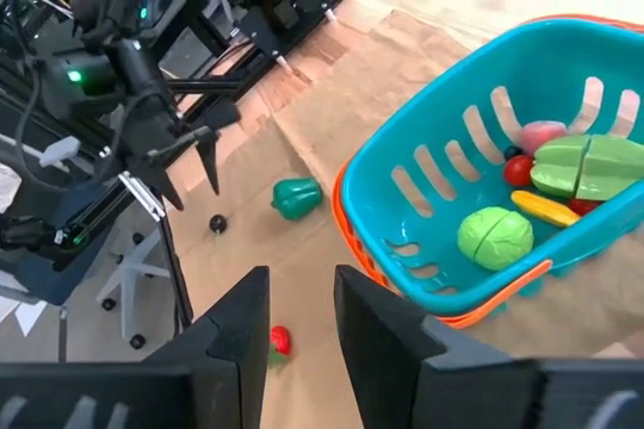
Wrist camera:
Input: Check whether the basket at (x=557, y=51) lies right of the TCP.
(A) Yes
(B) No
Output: (A)
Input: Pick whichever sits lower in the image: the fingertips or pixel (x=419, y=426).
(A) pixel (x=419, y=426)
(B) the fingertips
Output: (A)
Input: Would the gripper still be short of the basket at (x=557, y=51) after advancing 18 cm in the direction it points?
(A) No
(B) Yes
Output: (B)
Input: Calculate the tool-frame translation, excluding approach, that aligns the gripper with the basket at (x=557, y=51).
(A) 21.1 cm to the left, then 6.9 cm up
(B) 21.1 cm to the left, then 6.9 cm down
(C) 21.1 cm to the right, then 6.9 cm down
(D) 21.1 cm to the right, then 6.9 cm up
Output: (D)
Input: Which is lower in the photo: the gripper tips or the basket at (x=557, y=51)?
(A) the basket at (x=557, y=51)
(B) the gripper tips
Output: (B)
